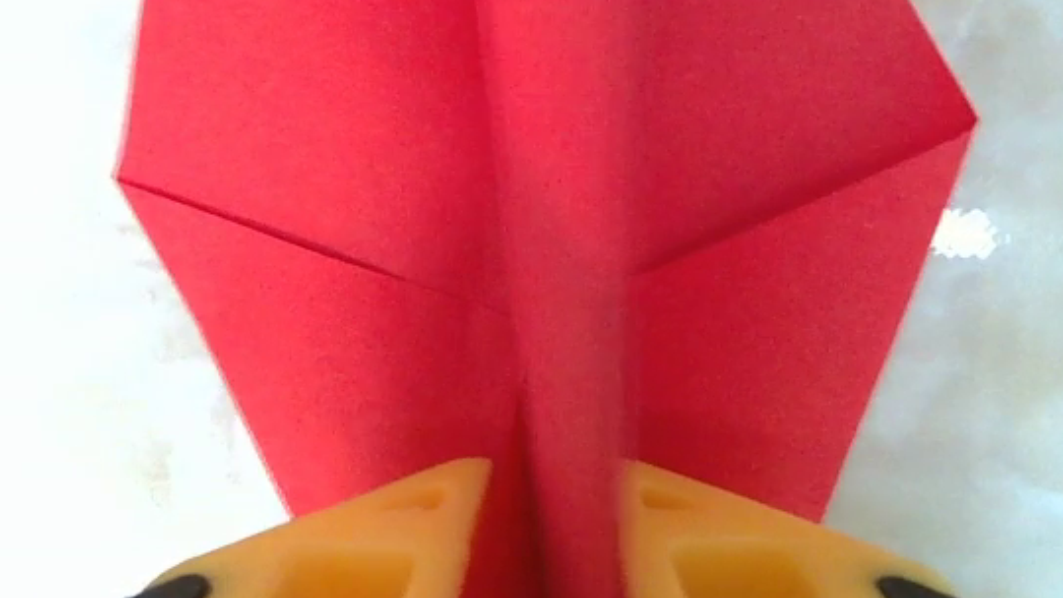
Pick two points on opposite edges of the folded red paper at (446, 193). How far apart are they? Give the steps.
Physical size ≈ 9.8 cm
Edge pixels: (126, 193), (945, 193)
Size in the image = 945 - 126 = 819 px
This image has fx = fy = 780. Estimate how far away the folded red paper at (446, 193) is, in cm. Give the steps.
Depth = focal length * physical size / size in the image = 780 * 9.8 / 819 = 9.3 cm
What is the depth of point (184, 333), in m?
0.10
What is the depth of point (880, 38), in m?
0.09
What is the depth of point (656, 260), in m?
0.09
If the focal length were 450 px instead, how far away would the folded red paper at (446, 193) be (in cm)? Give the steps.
Depth = focal length * physical size / size in the image = 450 * 9.8 / 819 = 5.4 cm
